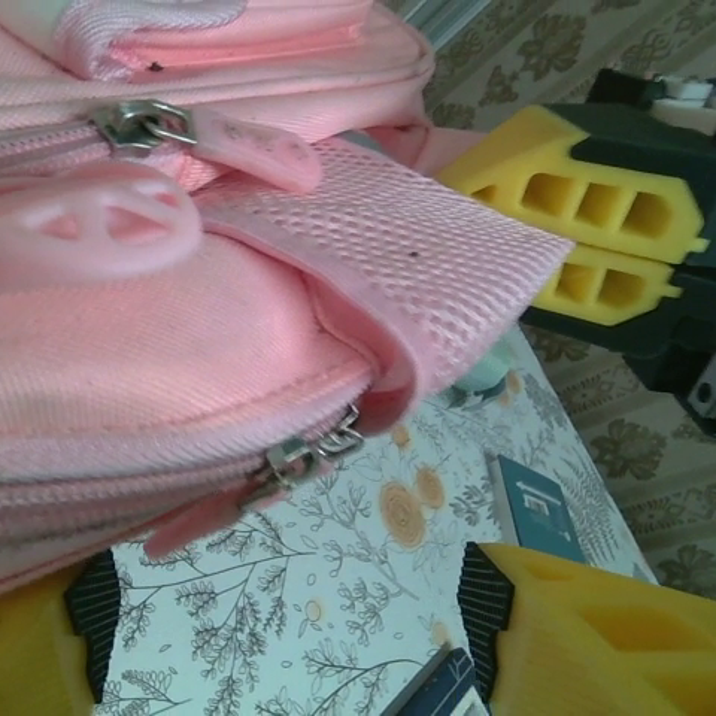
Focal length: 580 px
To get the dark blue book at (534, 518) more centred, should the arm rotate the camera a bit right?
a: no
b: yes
b: yes
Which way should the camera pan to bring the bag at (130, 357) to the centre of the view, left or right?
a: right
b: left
b: left
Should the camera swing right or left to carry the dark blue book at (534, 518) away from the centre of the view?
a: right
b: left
b: left
